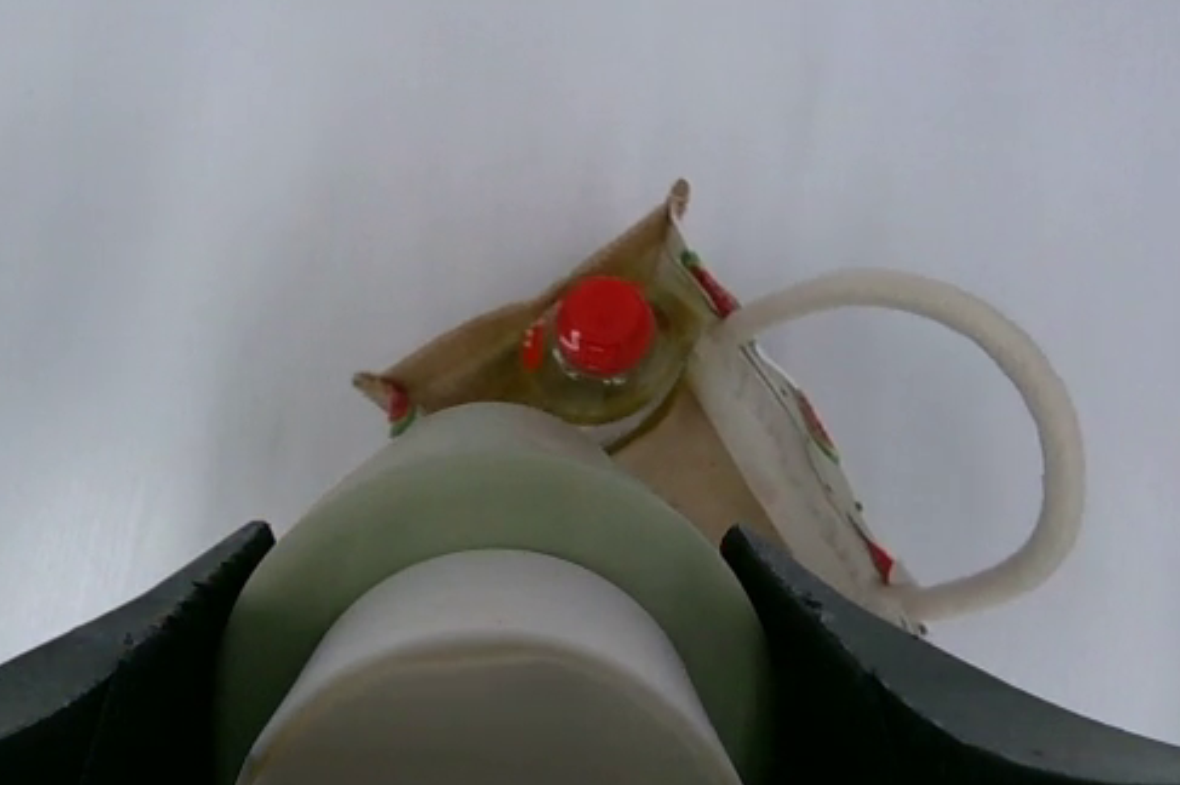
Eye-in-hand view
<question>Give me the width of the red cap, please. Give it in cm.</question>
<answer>Approx. 3.0 centimetres.</answer>
